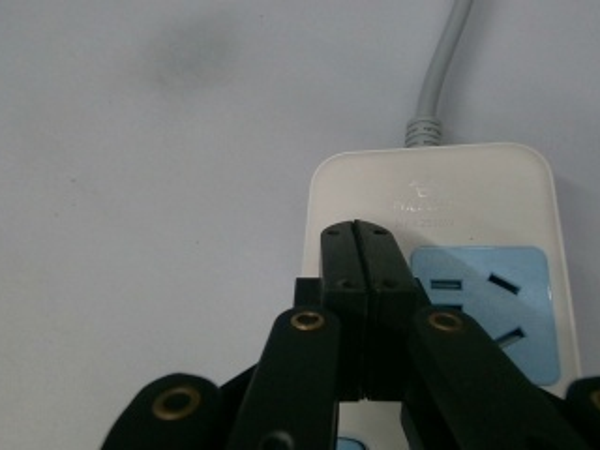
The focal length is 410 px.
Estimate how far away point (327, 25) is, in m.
0.19
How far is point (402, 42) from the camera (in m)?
0.18
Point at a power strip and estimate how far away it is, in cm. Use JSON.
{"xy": [462, 199], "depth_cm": 11.5}
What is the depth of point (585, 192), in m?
0.13
